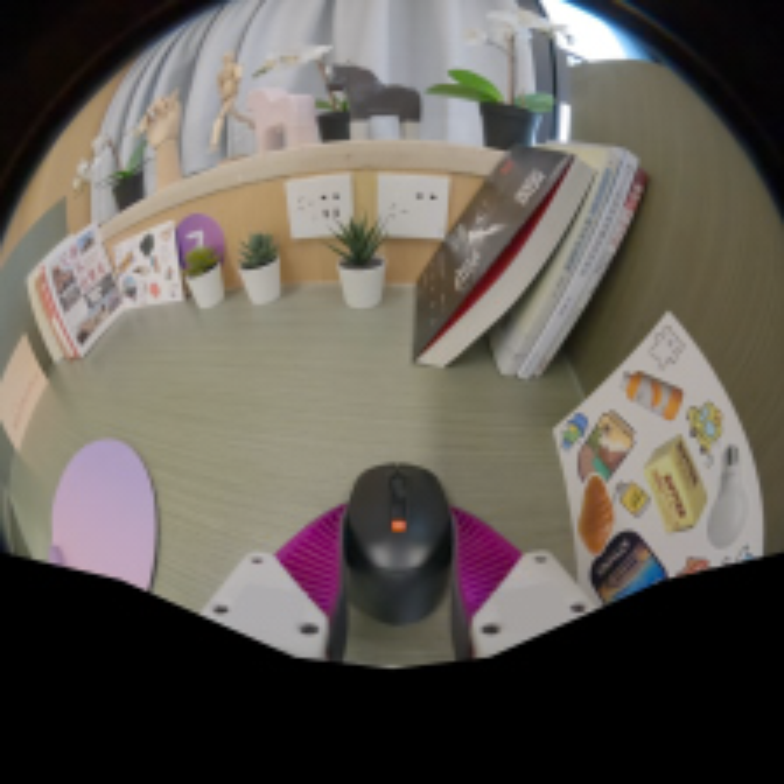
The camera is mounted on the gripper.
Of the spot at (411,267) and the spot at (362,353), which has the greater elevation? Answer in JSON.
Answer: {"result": "spot at (411,267)"}
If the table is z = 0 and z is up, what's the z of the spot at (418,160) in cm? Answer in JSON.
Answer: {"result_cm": 18.4}
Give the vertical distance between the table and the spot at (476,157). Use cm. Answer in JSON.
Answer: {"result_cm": 19.6}
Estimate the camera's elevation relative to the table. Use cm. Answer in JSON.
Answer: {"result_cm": 20.5}
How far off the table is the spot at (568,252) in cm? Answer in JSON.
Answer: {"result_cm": 13.9}
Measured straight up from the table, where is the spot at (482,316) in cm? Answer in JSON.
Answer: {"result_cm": 6.6}
